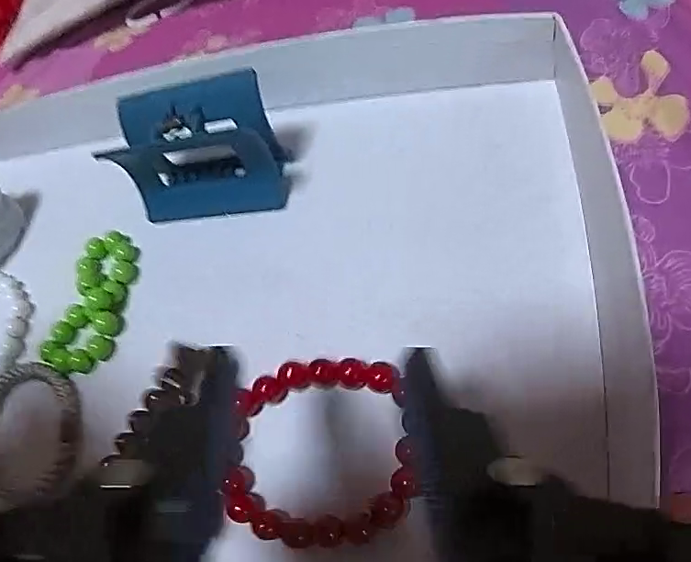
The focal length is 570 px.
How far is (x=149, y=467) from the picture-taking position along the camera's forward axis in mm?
88

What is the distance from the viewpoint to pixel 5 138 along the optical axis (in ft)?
0.931

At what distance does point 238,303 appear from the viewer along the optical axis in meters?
0.204

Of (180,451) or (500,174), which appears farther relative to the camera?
(500,174)

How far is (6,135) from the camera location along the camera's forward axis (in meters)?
0.282

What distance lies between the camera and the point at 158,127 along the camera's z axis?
0.206 m

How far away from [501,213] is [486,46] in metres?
0.072

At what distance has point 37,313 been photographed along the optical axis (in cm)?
22.7

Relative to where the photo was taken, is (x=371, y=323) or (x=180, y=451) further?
(x=371, y=323)

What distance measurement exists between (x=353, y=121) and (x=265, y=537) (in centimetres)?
16.6

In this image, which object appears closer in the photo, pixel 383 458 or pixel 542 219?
pixel 383 458

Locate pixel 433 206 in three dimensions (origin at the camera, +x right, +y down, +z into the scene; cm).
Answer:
(3.2, -2.7, 20.4)

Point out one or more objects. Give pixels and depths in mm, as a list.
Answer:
- white tray (607, 213): 158 mm

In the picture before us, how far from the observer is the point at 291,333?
193 mm

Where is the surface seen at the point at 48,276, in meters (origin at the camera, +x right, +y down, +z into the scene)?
(-0.137, 0.001, 0.236)

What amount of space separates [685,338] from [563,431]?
0.049 metres

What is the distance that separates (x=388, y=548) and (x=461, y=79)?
181 mm

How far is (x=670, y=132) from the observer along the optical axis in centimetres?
18.8
